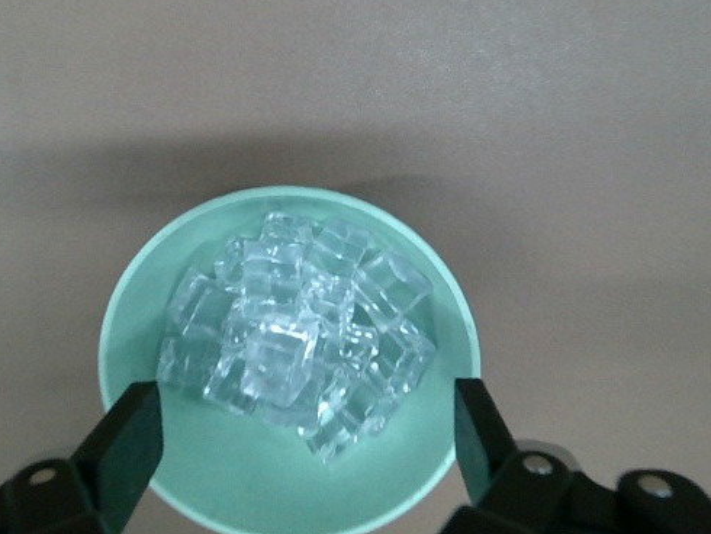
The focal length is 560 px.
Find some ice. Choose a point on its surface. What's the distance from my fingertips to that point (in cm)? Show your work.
Where the fingertips would meet: pixel (307, 396), depth: about 16.4 cm
Ice: pixel (391, 285), depth: about 21.4 cm
Ahead = object depth - fingertip depth = 21.4 - 16.4 = 5.0 cm
Right of the fingertips: about 2.9 cm
Down from the fingertips: about -2.5 cm
Distance = sqrt(ahead^2 + right^2 + down^2) = sqrt(5.0^2 + 2.9^2 + (-2.5)^2) = 6.3 cm
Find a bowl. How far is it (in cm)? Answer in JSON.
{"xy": [235, 473], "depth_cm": 22.1}
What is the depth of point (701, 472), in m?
0.256
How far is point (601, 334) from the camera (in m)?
0.247
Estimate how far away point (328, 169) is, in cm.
23.9
